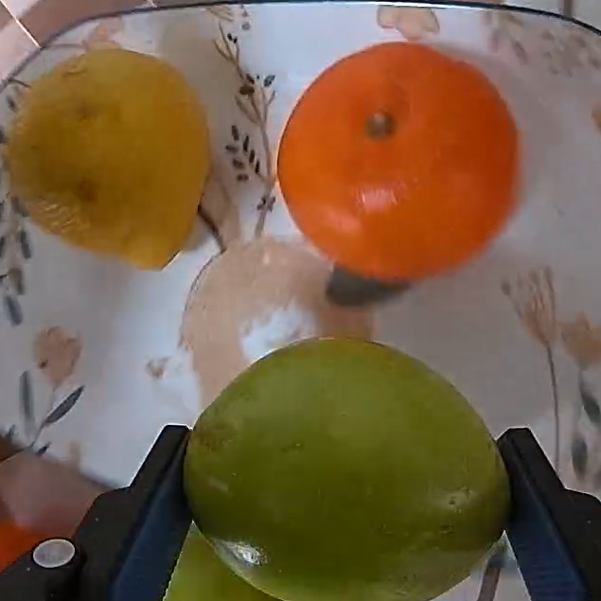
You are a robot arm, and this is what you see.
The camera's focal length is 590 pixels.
1. From the camera's view, which side of the yellow fruit at (109, 156) should I push, right or left, to slide it toward the green fruit at (350, 473)?
Left.
2. With zero at the image's left edge, would a horizontal ruler reading at the orange at (397, 161) exceed one at the yellow fruit at (109, 156)?
Yes.
3. Would a depth camera at this viewpoint give the green fruit at (350, 473) a greater depth reading than the yellow fruit at (109, 156)?
No.
4. With col = int(2 * x / width), which index would the orange at (397, 161) get, column 1 or column 0?
Column 1.
